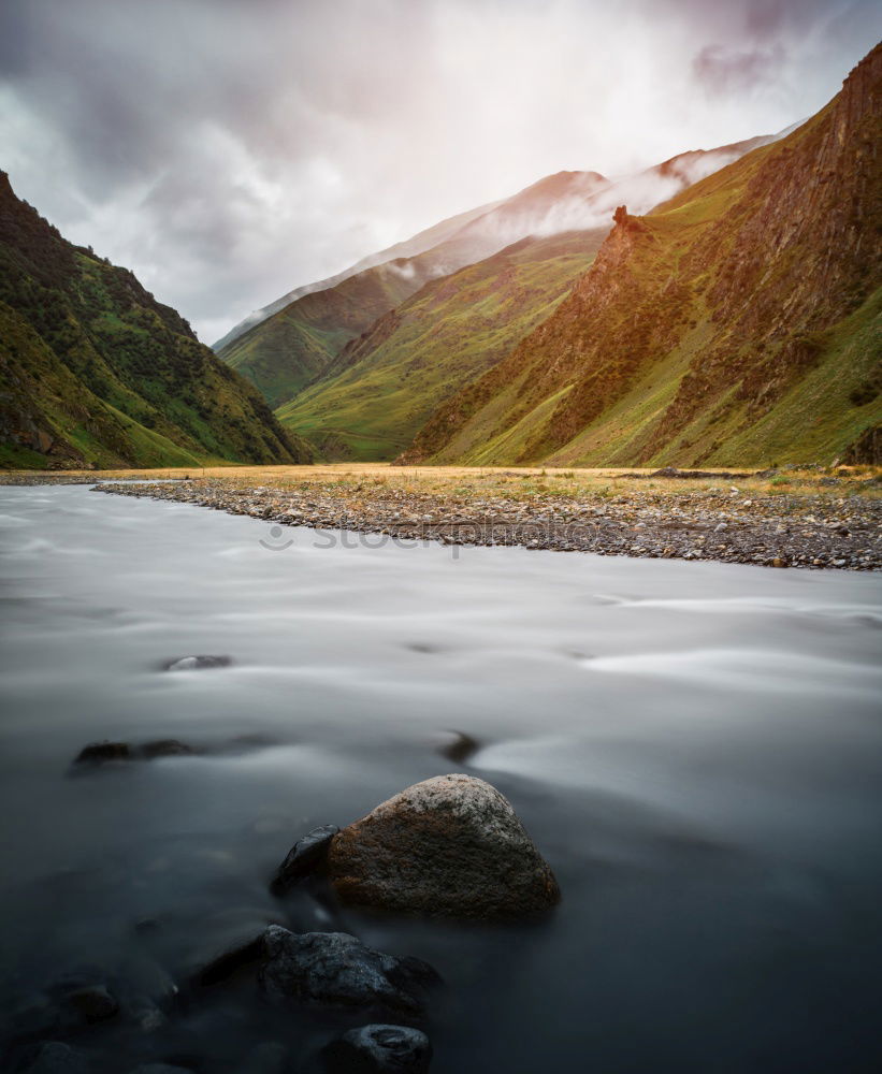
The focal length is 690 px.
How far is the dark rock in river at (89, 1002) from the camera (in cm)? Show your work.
Endpoints: (65, 1004), (119, 1004)
Physical size ≈ 25.3 cm
Size in pixels = 119 - 65 = 54 px
Depth = focal length · physical size / size in pixels = 690 · 25.3 / 54 = 323.3 cm
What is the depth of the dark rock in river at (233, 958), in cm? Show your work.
Endpoints: (195, 983), (264, 939)
Physical size ≈ 41.7 cm
Size in pixels = √((264 - 195)² + (983 - 939)²) = 82 px
Depth = focal length · physical size / size in pixels = 690 · 41.7 / 82 = 350.9 cm
